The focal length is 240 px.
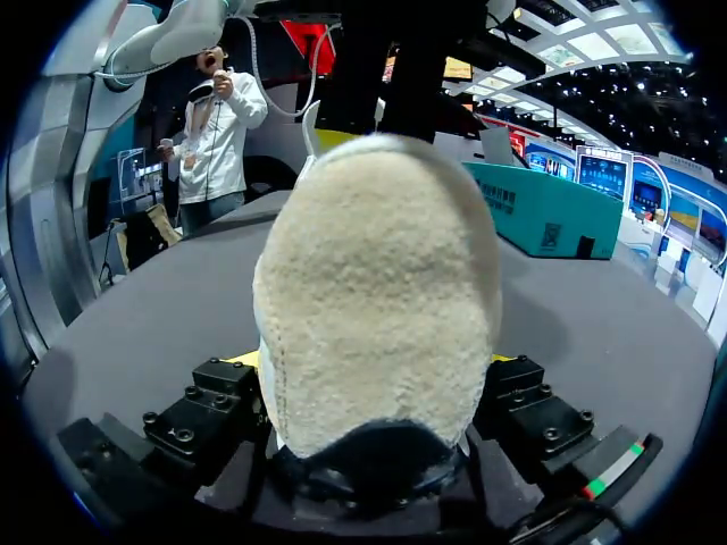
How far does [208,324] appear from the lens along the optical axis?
16.4cm

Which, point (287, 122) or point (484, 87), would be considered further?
point (484, 87)

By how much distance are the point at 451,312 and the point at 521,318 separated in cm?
18.9

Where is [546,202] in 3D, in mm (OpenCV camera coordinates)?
(279, -92, 294)

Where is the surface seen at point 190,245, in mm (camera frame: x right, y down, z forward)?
(-296, -26, 321)

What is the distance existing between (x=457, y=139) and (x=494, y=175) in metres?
2.306

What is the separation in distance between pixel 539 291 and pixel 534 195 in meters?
0.176

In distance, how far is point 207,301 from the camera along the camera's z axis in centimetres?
19.3

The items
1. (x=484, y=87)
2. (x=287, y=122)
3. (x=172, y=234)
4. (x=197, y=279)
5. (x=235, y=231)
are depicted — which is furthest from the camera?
(x=484, y=87)

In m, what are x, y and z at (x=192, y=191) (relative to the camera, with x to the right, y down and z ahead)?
(-0.845, -0.336, 0.898)

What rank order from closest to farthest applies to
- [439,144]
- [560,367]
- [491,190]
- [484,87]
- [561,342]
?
[560,367] < [561,342] < [491,190] < [439,144] < [484,87]

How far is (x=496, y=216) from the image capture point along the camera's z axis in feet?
1.446

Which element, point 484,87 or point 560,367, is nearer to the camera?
point 560,367

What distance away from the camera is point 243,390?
0.066 metres

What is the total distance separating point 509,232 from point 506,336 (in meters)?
0.299

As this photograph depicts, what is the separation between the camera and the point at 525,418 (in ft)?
0.155

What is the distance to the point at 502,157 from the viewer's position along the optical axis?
0.680 m

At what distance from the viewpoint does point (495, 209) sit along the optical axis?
17.50 inches

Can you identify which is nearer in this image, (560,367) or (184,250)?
(560,367)

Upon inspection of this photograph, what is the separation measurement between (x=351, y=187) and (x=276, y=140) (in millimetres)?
2661

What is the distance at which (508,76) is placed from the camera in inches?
141.45

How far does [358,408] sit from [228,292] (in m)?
0.213

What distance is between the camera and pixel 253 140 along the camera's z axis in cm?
216.3
